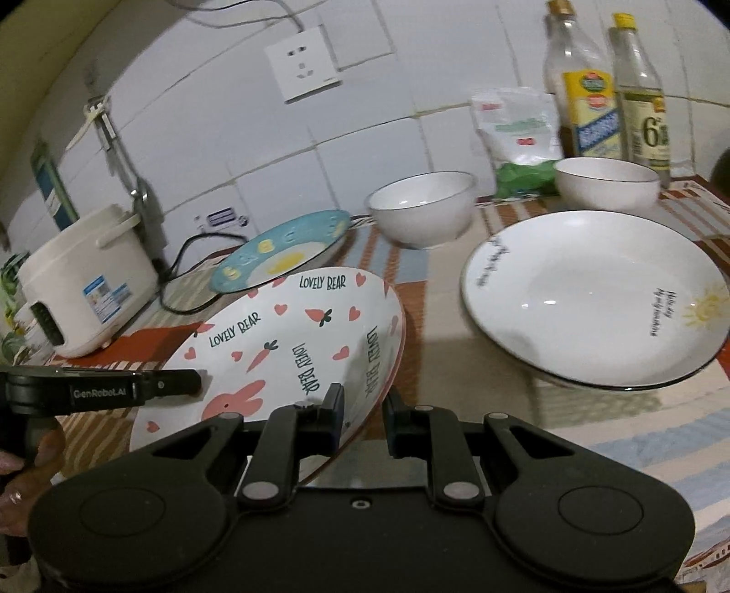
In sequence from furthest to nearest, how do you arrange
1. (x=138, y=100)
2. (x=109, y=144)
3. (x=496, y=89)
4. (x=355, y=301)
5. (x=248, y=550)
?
(x=109, y=144)
(x=138, y=100)
(x=496, y=89)
(x=355, y=301)
(x=248, y=550)

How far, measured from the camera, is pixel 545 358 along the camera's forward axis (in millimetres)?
183

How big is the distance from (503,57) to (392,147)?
20.4cm

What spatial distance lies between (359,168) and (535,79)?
11.13 inches

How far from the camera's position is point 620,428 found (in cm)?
12.9

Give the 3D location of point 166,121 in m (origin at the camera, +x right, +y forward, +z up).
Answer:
(-0.328, 0.437, 0.329)

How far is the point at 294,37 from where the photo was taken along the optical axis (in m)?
0.334

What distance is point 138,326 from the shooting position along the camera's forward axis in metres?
0.473

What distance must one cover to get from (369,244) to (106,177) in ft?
1.935

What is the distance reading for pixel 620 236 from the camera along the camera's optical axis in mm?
216

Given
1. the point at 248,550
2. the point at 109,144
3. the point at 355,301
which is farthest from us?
the point at 109,144

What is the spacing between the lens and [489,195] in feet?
1.402

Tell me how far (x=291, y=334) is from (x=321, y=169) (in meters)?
0.322

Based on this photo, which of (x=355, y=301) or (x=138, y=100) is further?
(x=138, y=100)

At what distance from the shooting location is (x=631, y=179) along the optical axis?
254mm

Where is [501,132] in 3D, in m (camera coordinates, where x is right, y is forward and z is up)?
(0.179, 0.358, 0.231)

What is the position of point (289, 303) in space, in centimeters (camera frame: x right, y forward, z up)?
(-5.2, 24.7, 0.9)

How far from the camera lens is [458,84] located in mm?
350

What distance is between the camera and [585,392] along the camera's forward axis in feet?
0.508

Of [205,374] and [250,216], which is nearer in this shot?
[205,374]

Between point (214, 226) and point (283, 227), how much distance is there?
0.159m

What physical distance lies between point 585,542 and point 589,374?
15.7cm

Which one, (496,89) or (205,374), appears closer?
(205,374)
